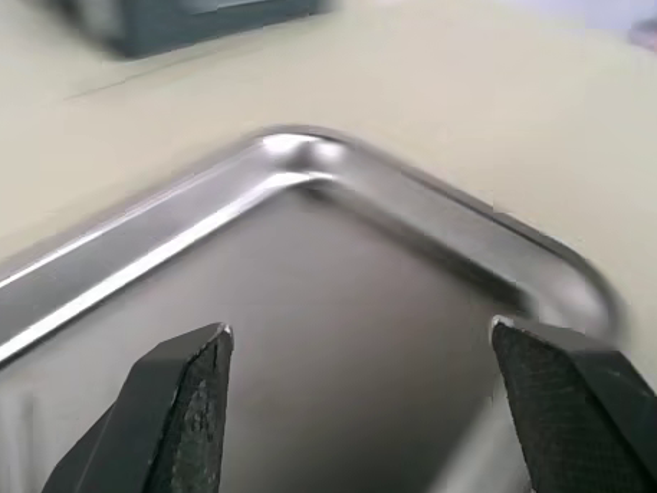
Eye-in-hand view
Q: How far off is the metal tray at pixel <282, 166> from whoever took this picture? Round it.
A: Around 32 centimetres.
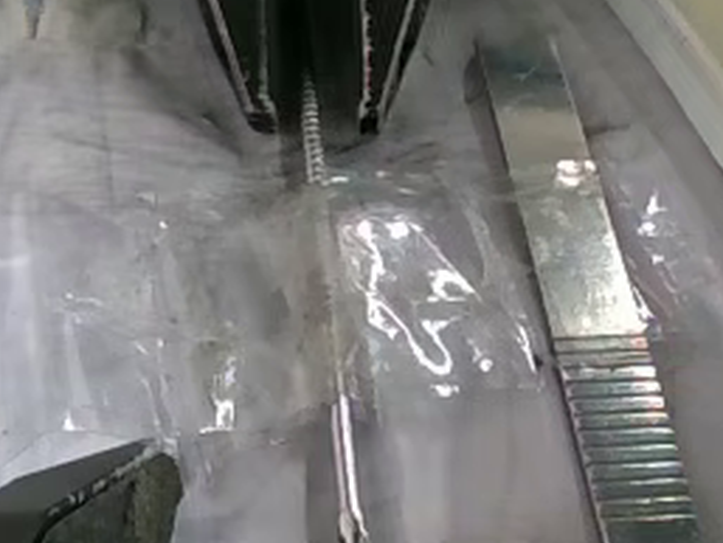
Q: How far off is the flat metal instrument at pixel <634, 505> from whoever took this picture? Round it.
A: Around 10 centimetres.
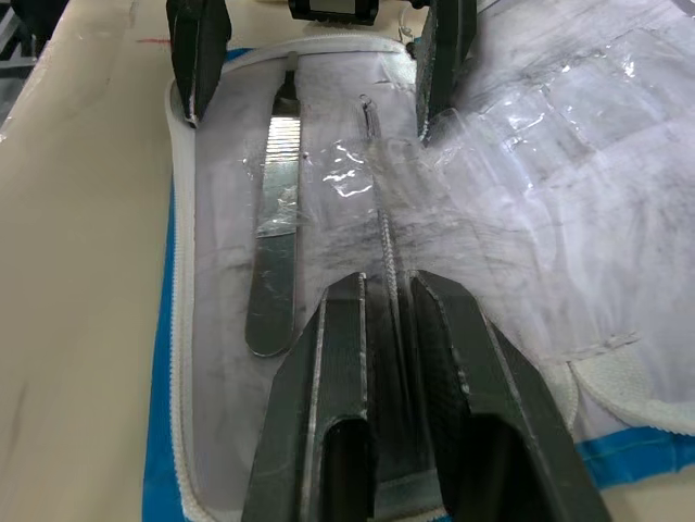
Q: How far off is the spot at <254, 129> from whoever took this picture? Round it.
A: Around 14 centimetres.
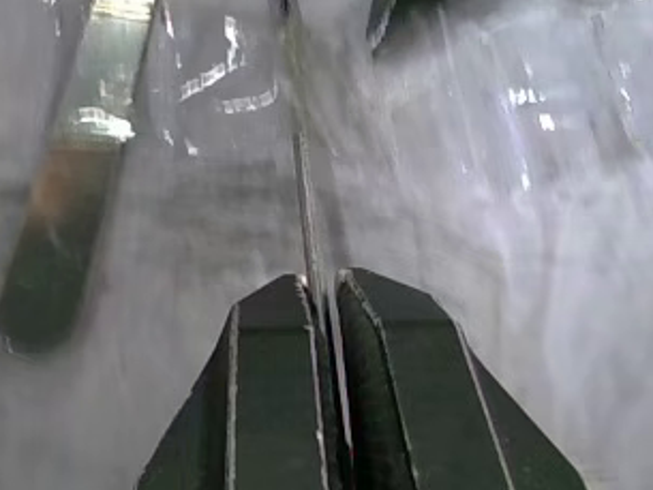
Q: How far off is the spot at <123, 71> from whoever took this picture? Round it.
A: Around 13 centimetres.
